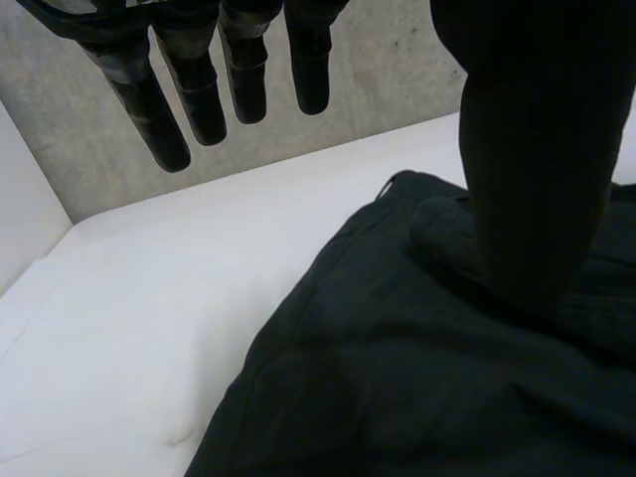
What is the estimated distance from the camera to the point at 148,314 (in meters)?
0.368

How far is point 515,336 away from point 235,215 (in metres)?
0.421

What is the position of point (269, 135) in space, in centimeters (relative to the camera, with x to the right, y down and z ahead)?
(-9.3, -20.1, 73.7)

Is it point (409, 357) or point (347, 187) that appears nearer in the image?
point (409, 357)

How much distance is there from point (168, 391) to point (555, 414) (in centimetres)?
23.4

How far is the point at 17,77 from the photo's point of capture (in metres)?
0.616

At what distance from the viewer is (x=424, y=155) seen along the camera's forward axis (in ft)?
1.932

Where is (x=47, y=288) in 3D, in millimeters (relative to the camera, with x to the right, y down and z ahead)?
(-332, 57, 472)

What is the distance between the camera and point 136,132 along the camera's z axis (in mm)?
687

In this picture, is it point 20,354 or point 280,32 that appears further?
point 280,32

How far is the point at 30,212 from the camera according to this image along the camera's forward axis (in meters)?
0.605

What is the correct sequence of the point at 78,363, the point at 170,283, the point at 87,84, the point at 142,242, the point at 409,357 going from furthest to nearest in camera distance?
the point at 87,84, the point at 142,242, the point at 170,283, the point at 78,363, the point at 409,357

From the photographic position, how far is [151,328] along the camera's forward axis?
1.135 feet

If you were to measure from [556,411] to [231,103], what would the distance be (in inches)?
26.38

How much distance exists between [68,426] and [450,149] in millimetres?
557

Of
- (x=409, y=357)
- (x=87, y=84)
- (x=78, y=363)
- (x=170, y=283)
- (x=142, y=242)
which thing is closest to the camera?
(x=409, y=357)

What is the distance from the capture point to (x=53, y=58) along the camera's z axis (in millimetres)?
615

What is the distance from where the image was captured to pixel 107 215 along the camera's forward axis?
2.316 feet

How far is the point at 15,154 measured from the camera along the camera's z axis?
61.5cm

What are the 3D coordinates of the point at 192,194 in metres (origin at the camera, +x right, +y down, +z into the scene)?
(-0.226, -0.085, 0.696)

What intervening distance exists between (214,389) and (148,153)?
1.853 feet

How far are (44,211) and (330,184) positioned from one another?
1.565ft

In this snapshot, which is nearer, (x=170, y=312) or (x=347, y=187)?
(x=170, y=312)
